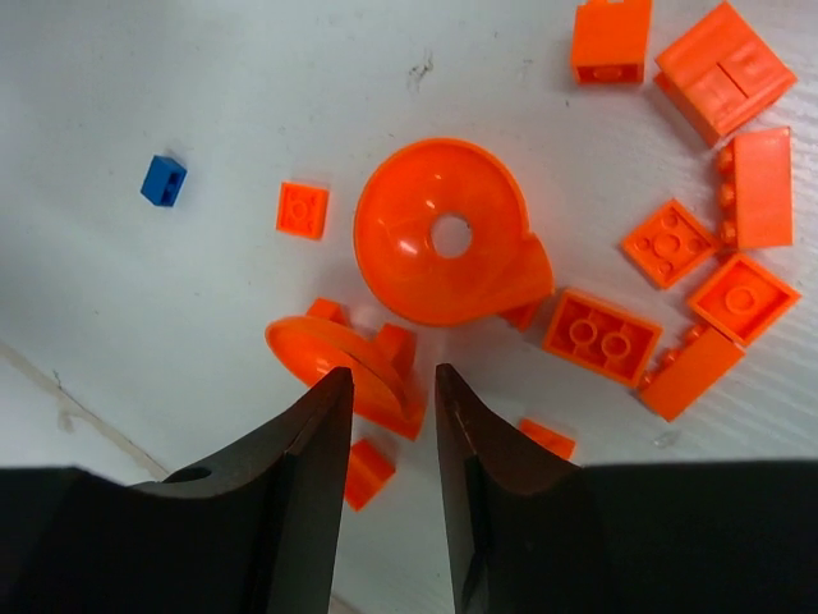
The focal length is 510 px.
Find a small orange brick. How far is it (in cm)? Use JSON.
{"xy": [302, 204], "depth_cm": 16.2}
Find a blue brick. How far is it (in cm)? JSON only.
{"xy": [166, 173], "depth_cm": 18.0}
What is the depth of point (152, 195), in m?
0.183
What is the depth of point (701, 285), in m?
0.116
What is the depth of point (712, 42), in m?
0.102
